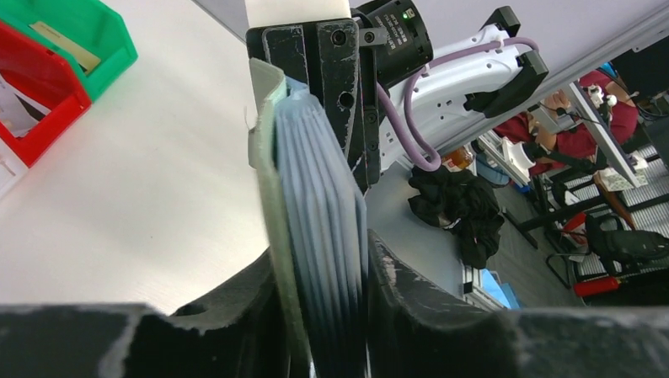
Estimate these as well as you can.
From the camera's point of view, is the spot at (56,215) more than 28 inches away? no
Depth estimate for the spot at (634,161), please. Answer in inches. 107
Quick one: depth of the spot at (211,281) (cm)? 51
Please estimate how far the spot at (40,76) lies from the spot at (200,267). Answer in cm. 31
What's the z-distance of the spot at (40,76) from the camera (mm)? 445
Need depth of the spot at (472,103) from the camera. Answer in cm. 48
